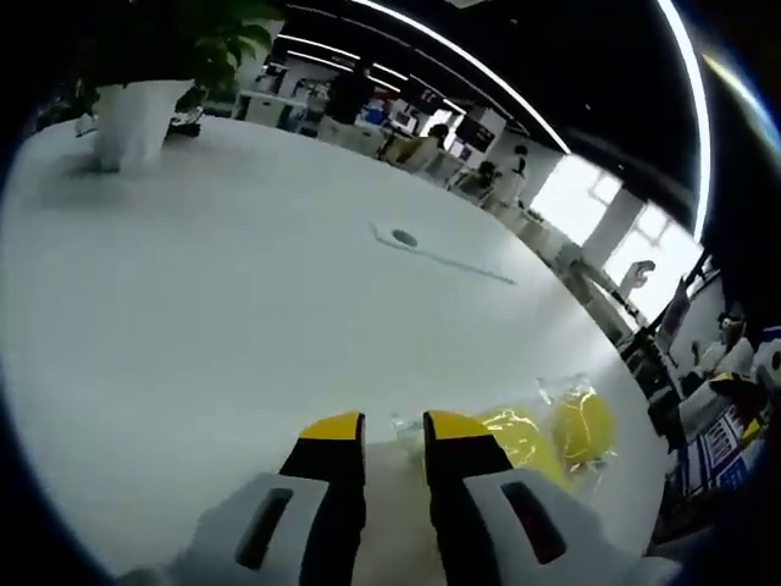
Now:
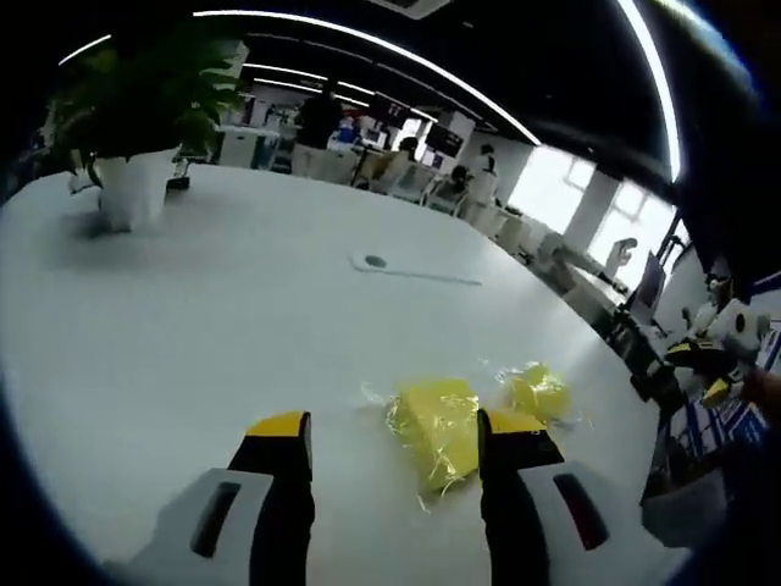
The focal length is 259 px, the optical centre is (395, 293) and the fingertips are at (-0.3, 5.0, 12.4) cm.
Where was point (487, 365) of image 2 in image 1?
[515, 373]
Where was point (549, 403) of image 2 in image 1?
[598, 436]
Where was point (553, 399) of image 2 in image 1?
[601, 433]
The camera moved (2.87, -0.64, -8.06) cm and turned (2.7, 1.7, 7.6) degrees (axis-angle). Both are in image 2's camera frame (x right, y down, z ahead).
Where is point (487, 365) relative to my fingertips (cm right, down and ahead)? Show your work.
Match in image 1: (515, 373)
Lens distortion: too large to triangulate
Estimated depth ≈ 32.7 cm
Right of the camera ≈ 12.4 cm
Down from the camera ≈ 9.7 cm
Offset = (right, down, depth) - fingertips = (12.4, 9.7, 32.7) - (-0.3, 5.0, 12.4) = (12.7, 4.7, 20.3) cm
Between the fingers? no
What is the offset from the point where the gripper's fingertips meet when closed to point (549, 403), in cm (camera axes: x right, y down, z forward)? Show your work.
Match in image 1: (598, 436)
Lens distortion: too large to triangulate
Estimated depth ≈ 24.4 cm
Right of the camera ≈ 18.0 cm
Down from the camera ≈ 12.9 cm
Offset = (right, down, depth) - fingertips = (18.0, 12.9, 24.4) - (-0.3, 5.0, 12.4) = (18.3, 7.9, 12.0) cm
Between the fingers? no
